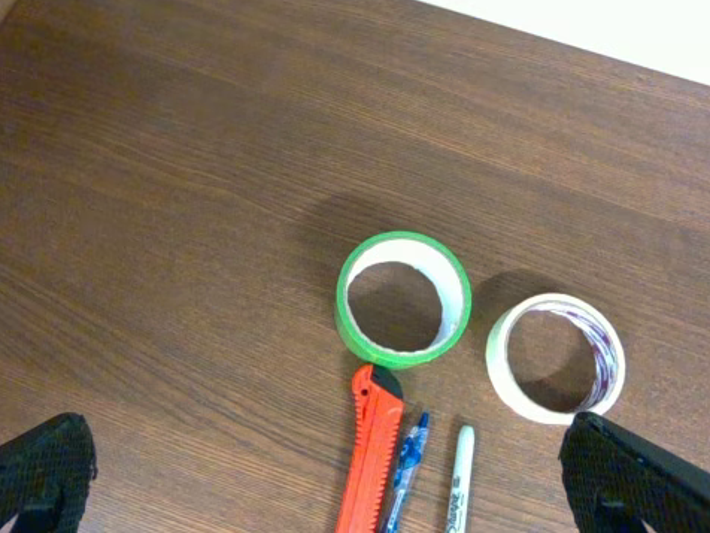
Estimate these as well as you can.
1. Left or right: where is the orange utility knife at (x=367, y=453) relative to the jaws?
Right!
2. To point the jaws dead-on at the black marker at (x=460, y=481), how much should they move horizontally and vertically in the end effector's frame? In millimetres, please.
Aligning the claw with the black marker at (x=460, y=481) in the gripper's own frame takes 87 millimetres to the right and 201 millimetres down.
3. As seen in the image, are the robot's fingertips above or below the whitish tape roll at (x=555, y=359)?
In the image, the robot's fingertips are below the whitish tape roll at (x=555, y=359).
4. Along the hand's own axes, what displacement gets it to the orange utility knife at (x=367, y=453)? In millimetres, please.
It's 25 millimetres to the right, 183 millimetres down and 166 millimetres forward.
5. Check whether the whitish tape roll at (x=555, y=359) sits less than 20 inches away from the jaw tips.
Yes
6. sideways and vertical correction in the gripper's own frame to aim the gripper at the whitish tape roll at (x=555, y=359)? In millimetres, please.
To line the gripper up with the whitish tape roll at (x=555, y=359) in its own frame, it should move 168 millimetres to the right and 149 millimetres down.
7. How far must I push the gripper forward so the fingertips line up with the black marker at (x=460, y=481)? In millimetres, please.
158 millimetres.
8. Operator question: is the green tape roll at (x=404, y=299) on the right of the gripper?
Yes
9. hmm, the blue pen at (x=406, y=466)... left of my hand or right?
It's right for the blue pen at (x=406, y=466).
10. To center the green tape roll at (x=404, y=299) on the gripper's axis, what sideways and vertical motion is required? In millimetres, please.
The alignment correction needed for the green tape roll at (x=404, y=299) in the tool frame is 57 millimetres to the right and 115 millimetres down.
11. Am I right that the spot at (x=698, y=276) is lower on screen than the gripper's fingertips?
No.
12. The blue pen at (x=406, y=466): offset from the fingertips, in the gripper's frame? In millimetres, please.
The hand-frame displacement from the fingertips to the blue pen at (x=406, y=466) is 51 millimetres to the right, 194 millimetres down and 164 millimetres forward.
